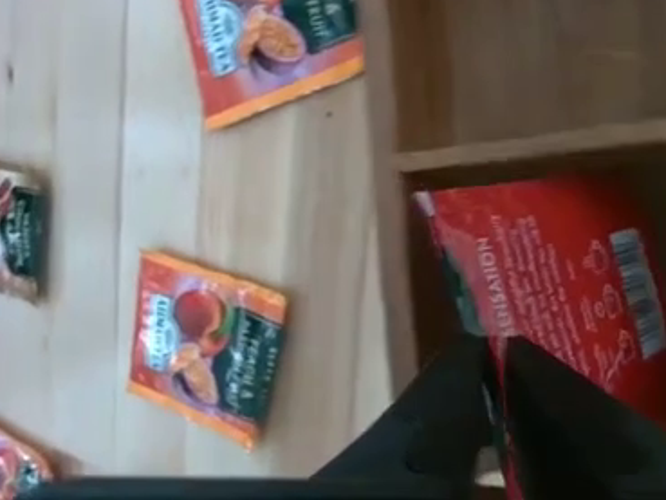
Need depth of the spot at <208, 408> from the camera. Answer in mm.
about 246 millimetres
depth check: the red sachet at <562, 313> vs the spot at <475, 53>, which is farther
the spot at <475, 53>
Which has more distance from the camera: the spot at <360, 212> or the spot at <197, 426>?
the spot at <197, 426>
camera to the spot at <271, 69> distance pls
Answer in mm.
about 215 millimetres
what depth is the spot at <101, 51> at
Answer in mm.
about 268 millimetres
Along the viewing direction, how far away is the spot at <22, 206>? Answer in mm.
about 300 millimetres
